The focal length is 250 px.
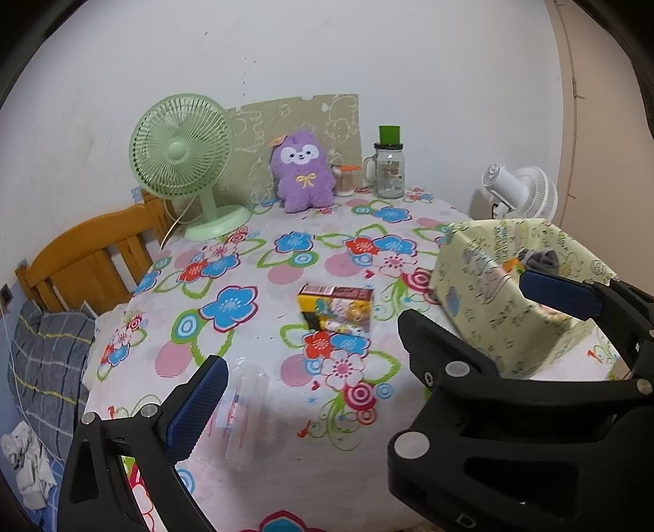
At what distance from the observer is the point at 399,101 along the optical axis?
1.845ft

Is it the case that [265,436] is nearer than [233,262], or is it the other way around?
[265,436]

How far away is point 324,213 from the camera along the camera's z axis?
54.1 cm

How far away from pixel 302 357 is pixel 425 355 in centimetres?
18.4

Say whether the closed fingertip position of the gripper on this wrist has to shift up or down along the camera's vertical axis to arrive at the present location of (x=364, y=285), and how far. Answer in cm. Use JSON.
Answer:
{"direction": "up", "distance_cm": 3.6}

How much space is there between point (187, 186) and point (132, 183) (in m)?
0.32

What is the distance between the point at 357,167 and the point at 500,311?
51.1 cm

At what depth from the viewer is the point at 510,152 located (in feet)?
2.29

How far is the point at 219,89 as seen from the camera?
1.466 ft

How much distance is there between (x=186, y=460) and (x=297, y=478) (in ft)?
0.33

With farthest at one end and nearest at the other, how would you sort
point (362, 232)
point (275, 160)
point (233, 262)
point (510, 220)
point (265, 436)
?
point (275, 160) → point (362, 232) → point (233, 262) → point (510, 220) → point (265, 436)

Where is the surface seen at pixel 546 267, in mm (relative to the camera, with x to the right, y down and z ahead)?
(244, -21, 205)

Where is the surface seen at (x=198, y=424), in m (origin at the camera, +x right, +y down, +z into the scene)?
(-0.051, 0.054, 0.077)

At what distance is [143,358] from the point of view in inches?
9.72

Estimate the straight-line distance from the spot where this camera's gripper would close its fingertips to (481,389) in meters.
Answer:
0.09

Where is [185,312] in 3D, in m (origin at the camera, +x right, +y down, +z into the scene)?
(-0.203, 0.037, 0.312)

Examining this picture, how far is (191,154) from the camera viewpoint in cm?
36.0

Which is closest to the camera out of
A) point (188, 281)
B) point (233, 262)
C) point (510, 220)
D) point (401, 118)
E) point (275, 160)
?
point (510, 220)

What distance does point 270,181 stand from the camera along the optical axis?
63.7 cm

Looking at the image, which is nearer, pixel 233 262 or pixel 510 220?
pixel 510 220

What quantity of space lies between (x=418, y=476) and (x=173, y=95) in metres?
0.54

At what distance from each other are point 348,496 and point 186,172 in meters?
0.52

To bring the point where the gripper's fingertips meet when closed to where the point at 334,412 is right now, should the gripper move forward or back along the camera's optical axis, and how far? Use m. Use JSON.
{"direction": "forward", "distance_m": 0.064}

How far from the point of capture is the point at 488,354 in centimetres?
18.9

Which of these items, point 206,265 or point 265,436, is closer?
point 265,436

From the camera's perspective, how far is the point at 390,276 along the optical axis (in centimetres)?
33.6

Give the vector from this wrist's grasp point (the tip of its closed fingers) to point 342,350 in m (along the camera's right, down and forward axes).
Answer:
(0.013, 0.029, 0.117)
